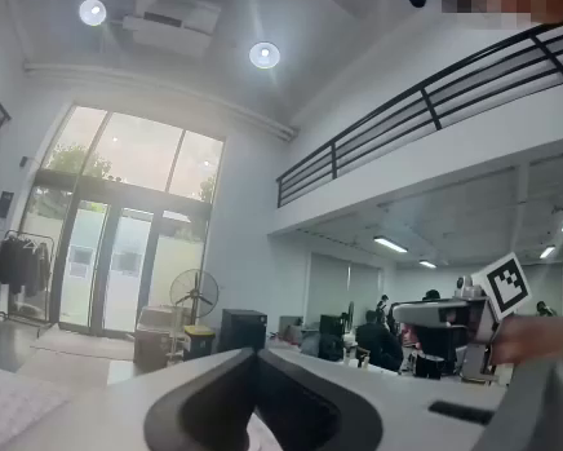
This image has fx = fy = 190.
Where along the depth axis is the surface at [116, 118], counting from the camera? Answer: 312.1 centimetres
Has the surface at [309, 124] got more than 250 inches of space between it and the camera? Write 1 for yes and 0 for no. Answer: 0
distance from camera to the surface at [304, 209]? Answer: 335.2 centimetres
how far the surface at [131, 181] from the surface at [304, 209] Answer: 337.5 centimetres
